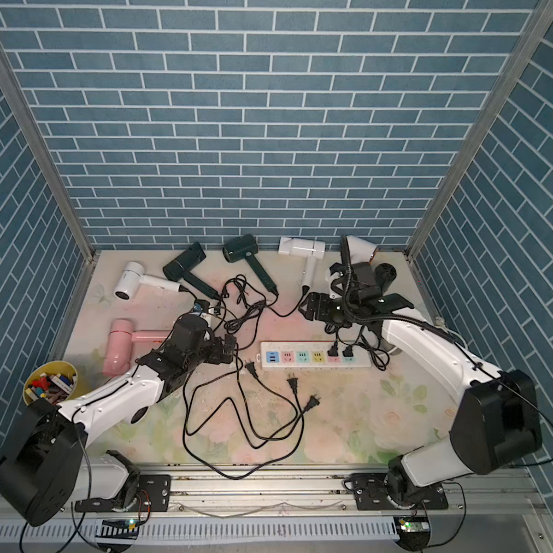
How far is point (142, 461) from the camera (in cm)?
79.9
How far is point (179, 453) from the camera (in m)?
0.81
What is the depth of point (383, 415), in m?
0.87
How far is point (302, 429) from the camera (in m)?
0.84
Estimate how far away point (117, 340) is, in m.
0.95
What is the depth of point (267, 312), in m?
1.06
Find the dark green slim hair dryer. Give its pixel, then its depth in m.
(179, 269), 1.118 m
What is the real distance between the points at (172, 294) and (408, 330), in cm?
74.4
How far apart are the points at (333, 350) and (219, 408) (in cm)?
34.6
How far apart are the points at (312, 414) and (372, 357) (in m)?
0.23
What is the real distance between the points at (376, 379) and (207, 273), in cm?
61.9
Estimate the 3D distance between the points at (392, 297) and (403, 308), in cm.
3.8
